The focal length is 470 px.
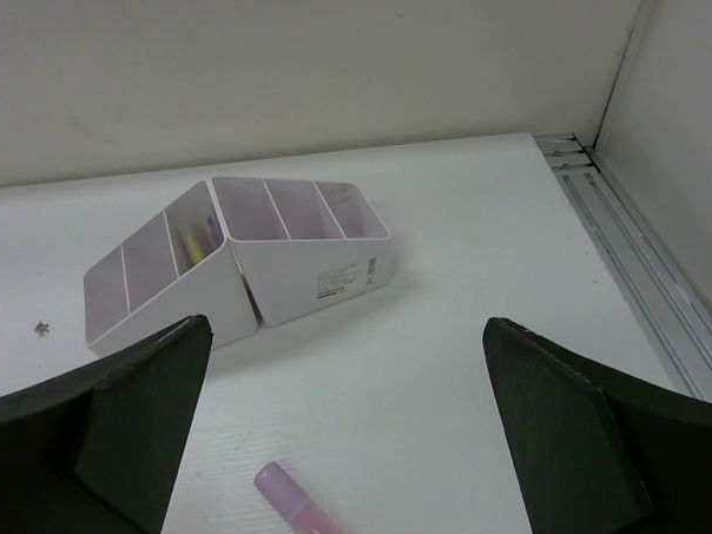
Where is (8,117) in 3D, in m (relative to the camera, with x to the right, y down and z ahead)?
(-0.444, -0.192, 0.574)

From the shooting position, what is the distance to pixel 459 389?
0.42m

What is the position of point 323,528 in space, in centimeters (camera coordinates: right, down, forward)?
(-2.4, 19.3, 34.1)

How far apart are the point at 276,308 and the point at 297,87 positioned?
11.72 inches

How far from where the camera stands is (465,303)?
18.88 inches

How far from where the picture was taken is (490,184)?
0.59 metres

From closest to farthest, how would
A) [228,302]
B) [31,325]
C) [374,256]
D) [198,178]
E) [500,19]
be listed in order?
[228,302] < [374,256] < [31,325] < [500,19] < [198,178]

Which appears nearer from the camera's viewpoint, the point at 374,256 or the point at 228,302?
the point at 228,302

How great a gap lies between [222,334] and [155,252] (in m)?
0.10

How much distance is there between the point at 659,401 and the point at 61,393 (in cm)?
10.5

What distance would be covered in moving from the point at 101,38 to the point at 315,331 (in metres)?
0.41

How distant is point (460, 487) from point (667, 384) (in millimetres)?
205

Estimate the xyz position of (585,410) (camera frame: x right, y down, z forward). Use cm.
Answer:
(4.2, 2.6, 8.6)

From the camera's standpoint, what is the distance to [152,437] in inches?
4.28

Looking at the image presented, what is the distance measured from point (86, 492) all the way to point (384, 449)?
1.102ft

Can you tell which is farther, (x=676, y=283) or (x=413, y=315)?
(x=676, y=283)

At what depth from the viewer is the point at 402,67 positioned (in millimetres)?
577

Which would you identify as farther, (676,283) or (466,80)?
(466,80)

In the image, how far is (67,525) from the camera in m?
0.08

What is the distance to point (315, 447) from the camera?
39.4cm

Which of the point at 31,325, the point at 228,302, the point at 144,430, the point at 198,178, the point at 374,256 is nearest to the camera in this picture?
the point at 144,430

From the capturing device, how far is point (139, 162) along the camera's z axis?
647mm

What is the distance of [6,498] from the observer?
0.206 ft
